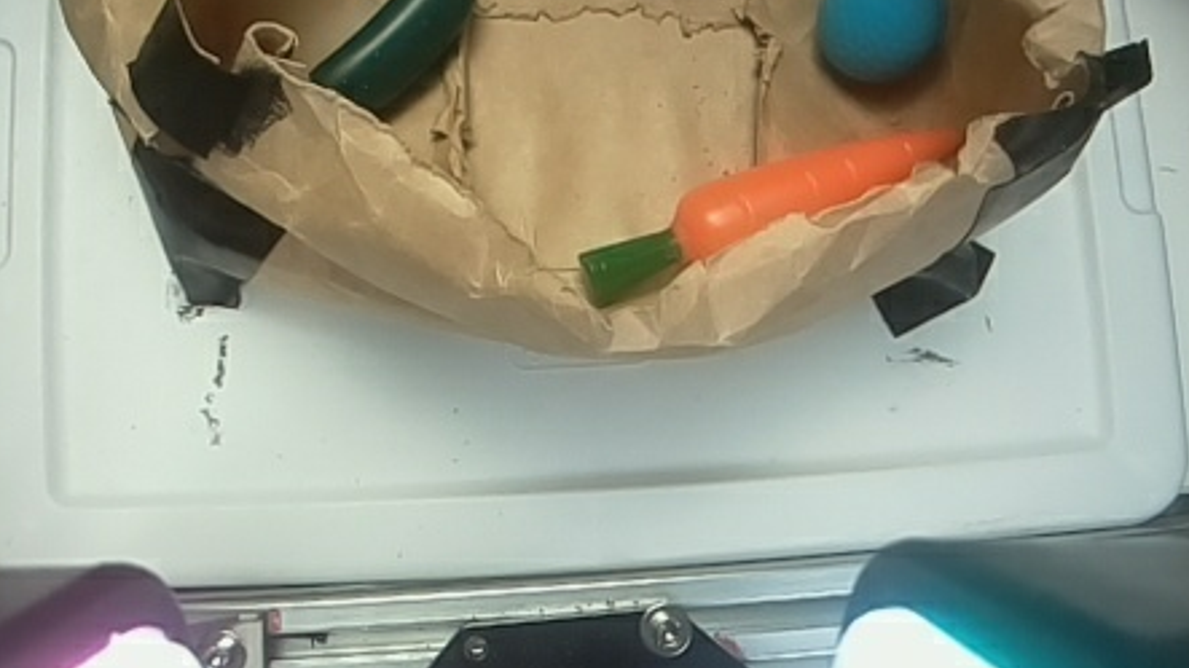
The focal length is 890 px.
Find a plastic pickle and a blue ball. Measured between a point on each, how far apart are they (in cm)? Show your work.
Plastic pickle: pixel (393, 30), depth ≈ 27.5 cm
Blue ball: pixel (881, 14), depth ≈ 26.2 cm
Difference in the image plane ≈ 14.8 cm
Depth difference = 27.5 − 26.2 = 1.3 cm
Total distance = √(difference in the image plane² + depth difference²) = √(14.8² + 1.3²) = 14.9 cm
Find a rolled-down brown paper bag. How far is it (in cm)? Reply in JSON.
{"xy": [366, 234], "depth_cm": 18.0}
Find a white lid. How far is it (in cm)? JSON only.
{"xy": [554, 438], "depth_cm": 28.6}
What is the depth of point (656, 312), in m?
0.171
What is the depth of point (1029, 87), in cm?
20.3
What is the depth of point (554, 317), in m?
0.168
